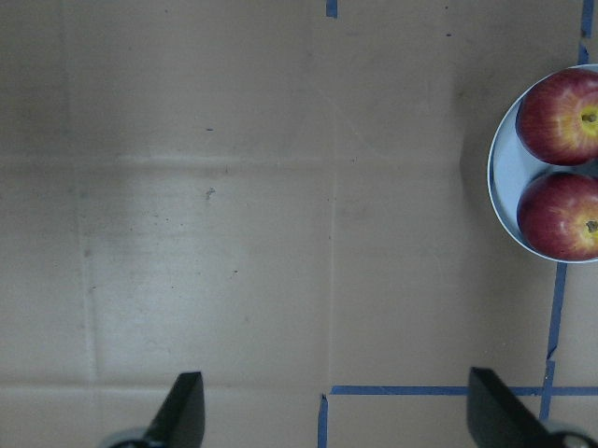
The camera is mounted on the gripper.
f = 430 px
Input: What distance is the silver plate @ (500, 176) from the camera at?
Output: 40.4 centimeters.
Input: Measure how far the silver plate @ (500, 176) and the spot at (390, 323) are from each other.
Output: 17.7 centimeters.
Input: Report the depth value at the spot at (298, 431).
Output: 45.8 centimeters.
